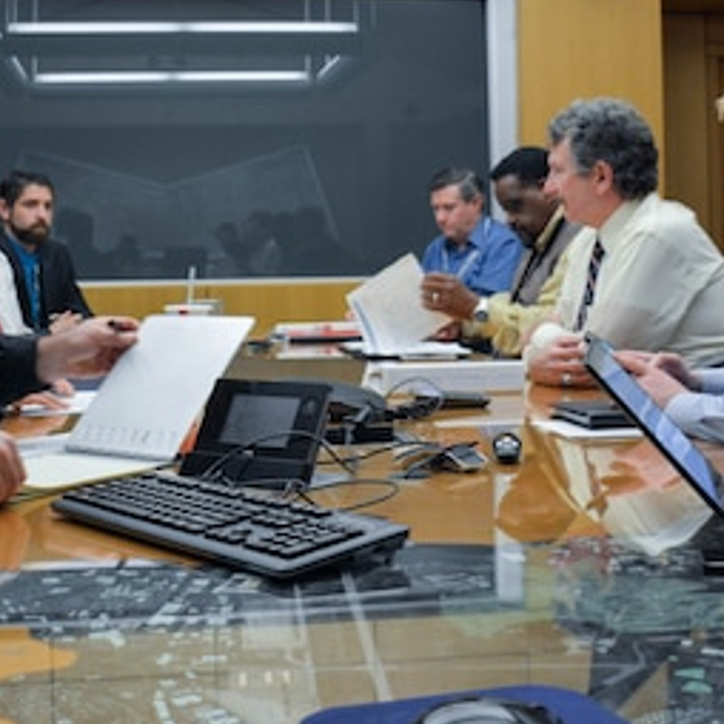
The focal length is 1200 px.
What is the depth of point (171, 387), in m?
1.826
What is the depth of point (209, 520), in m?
1.324
